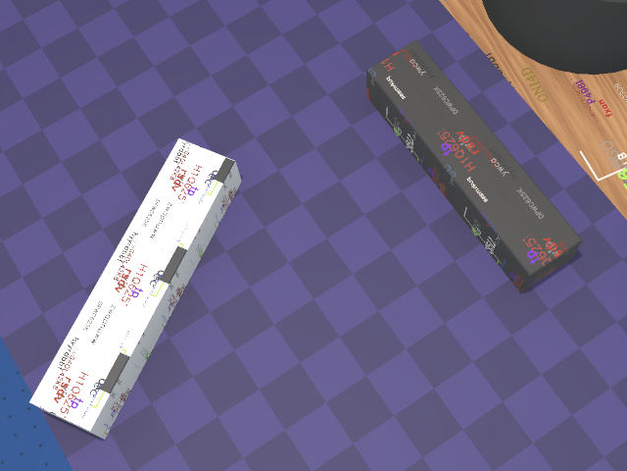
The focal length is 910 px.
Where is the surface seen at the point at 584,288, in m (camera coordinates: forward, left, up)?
(0.626, -0.189, -0.037)

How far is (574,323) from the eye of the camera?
61.7 cm

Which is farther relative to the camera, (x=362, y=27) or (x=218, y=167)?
(x=362, y=27)

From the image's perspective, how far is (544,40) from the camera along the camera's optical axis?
2.181 feet

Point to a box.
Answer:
(471, 167)

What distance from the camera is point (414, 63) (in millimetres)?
653

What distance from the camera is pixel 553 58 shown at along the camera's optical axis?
2.228ft

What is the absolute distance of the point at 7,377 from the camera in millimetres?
1353

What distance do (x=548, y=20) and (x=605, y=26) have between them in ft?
0.133

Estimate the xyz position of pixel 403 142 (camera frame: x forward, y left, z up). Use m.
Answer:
(0.673, -0.067, 0.069)

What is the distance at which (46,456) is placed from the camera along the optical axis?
51.46 inches

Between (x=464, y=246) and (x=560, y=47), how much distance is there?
0.165 metres

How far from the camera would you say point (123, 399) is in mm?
611

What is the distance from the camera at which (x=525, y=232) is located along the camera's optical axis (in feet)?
1.973

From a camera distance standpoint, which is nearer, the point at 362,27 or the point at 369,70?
the point at 369,70

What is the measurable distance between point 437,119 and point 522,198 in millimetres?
83

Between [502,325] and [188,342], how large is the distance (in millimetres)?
216
